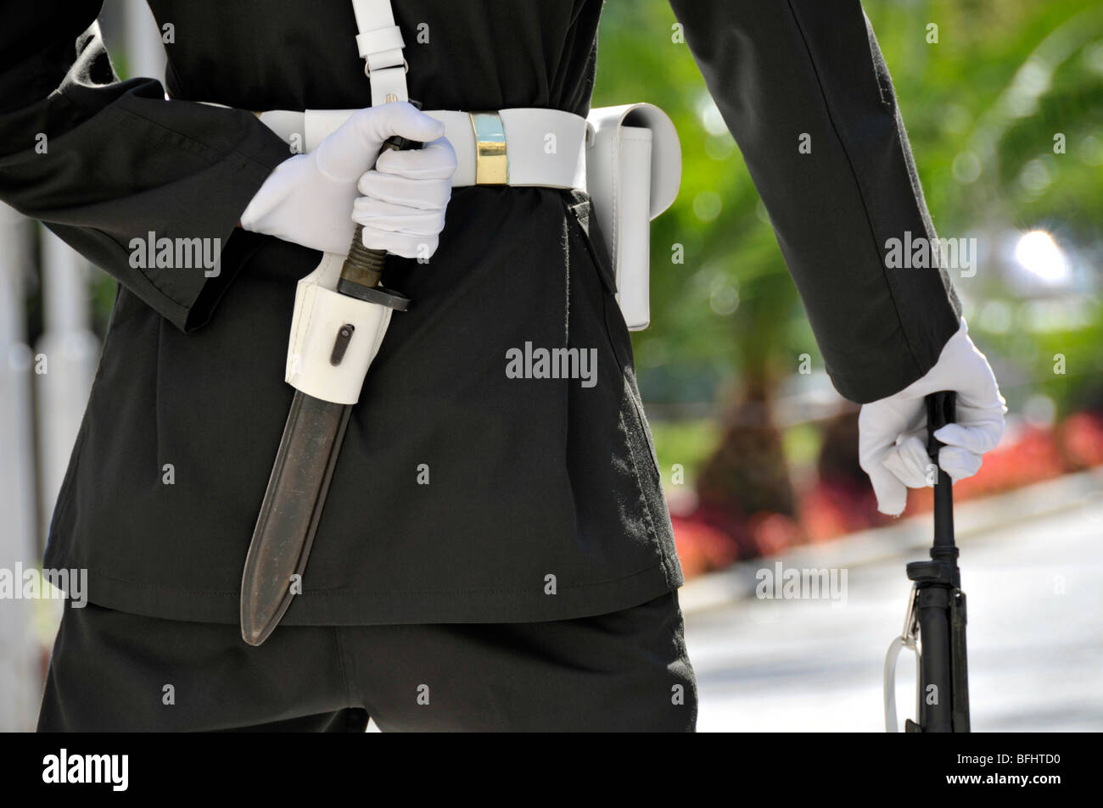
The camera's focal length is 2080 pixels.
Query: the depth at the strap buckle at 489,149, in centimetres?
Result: Approx. 125.9 cm.
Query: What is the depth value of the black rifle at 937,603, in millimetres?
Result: Approx. 1387 mm.
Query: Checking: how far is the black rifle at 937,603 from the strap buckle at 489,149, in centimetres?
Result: Approx. 43.2 cm.
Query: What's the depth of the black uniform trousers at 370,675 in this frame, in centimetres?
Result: Approx. 122.9 cm.
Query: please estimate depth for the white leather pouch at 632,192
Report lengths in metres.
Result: Approx. 1.372 m.
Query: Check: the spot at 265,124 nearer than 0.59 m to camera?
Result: No.
